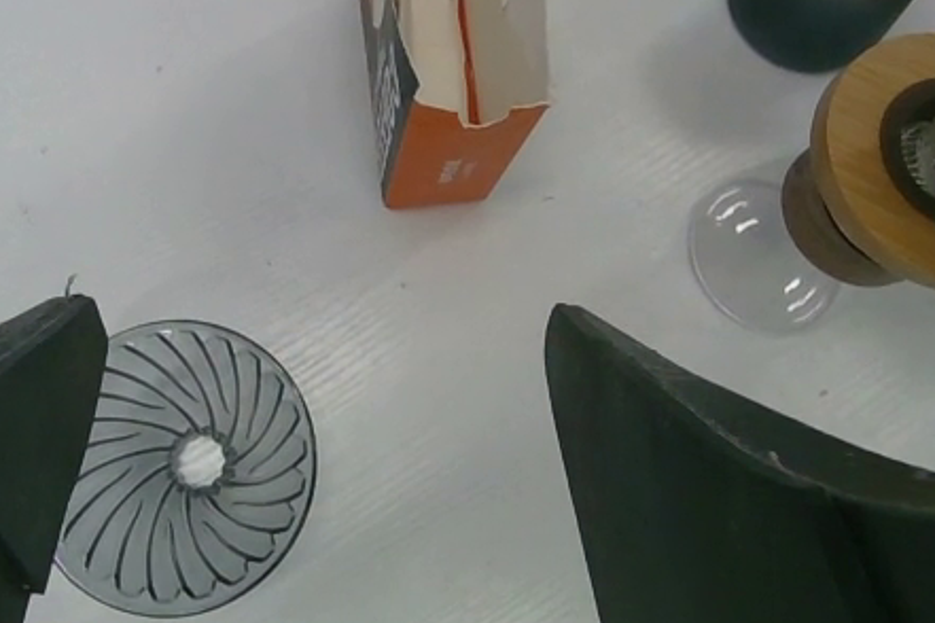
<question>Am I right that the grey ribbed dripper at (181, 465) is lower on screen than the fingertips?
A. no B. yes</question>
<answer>B</answer>
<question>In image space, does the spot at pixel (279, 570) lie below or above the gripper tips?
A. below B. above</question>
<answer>A</answer>
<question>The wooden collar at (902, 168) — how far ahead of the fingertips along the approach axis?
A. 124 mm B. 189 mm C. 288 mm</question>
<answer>A</answer>
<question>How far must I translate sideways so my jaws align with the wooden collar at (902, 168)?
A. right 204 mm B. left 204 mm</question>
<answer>A</answer>
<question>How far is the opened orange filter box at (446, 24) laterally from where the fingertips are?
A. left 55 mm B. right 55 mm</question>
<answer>B</answer>
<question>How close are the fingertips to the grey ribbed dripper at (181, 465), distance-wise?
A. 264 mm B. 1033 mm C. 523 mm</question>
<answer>A</answer>
